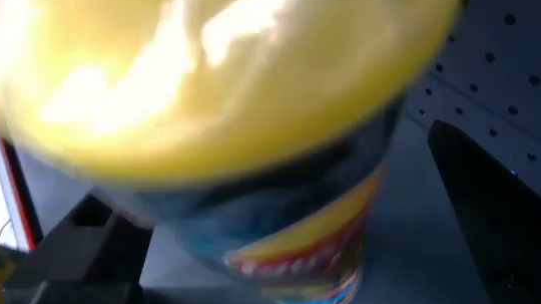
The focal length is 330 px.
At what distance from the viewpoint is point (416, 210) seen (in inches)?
8.62

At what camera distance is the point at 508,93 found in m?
0.187

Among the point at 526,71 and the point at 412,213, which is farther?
the point at 412,213

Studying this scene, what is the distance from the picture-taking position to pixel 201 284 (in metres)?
0.217

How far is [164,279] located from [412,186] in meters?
0.179

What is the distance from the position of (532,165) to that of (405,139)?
78mm

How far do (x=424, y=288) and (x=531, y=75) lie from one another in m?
0.132

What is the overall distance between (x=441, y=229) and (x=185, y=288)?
6.64 inches

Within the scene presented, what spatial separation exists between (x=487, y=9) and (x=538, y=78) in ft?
0.153

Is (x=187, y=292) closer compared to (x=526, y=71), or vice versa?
(x=526, y=71)

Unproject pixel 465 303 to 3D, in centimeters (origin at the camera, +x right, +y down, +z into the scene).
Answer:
(11.0, 8.6, 18.8)

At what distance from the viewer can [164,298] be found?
8.51 inches

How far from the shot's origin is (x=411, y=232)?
0.697ft

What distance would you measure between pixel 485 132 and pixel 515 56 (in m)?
0.060

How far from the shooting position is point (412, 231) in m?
0.213

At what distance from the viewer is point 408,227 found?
0.703 feet

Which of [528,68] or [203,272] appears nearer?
[528,68]

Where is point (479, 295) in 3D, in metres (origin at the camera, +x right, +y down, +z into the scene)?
(0.119, 0.082, 0.189)

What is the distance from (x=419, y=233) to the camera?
0.211m

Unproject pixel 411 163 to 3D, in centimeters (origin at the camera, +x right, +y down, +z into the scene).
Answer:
(10.1, 0.8, 23.7)

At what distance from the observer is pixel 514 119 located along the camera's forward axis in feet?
0.635
